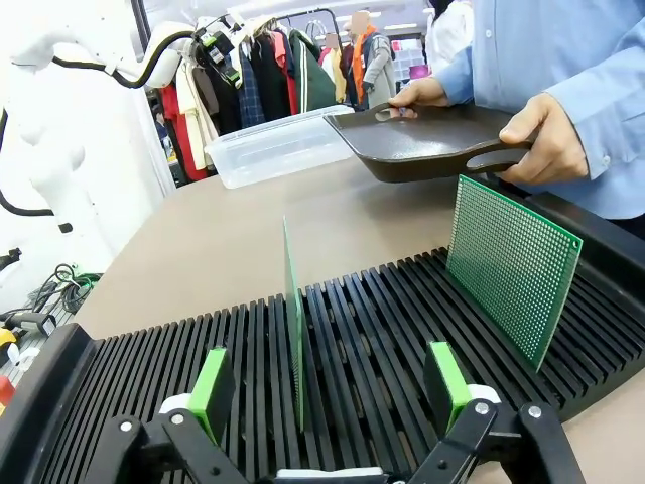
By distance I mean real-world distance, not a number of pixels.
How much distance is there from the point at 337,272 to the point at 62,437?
27.6 centimetres

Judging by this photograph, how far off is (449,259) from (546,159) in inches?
5.97

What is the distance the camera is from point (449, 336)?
0.208 metres

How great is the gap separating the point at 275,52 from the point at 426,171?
166.9cm

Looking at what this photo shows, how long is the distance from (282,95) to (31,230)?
1433mm

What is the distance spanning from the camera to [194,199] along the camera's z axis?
0.773 m

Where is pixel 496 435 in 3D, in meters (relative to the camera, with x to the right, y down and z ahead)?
(0.049, 0.052, 0.085)

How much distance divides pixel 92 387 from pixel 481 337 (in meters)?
0.276

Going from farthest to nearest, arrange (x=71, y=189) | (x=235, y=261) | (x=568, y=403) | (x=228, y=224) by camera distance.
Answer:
(x=71, y=189) → (x=228, y=224) → (x=235, y=261) → (x=568, y=403)

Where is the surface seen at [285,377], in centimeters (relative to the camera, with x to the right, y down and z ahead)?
(-2.2, 7.6, 20.7)

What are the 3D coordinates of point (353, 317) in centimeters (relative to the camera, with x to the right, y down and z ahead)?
(2.1, 4.7, 25.3)

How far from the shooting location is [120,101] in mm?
1613

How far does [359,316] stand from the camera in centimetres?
24.8

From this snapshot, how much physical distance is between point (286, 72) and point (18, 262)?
4.984 ft

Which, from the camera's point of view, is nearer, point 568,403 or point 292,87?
point 568,403

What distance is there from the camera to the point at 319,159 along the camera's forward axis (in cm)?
75.5

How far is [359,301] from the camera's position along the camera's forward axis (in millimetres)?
263

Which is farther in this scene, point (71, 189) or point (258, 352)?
point (71, 189)

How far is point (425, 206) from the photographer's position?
446 millimetres

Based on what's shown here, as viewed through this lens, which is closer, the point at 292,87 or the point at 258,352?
the point at 258,352

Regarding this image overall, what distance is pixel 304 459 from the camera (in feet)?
0.517

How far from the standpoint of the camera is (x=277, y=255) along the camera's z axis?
413 mm

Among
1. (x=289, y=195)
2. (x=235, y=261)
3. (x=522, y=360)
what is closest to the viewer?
(x=522, y=360)
